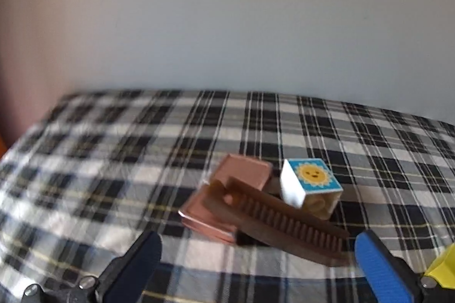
Would the brown comb go between two walls 6.7 cm apart?
1: Yes 2: No
-> 1
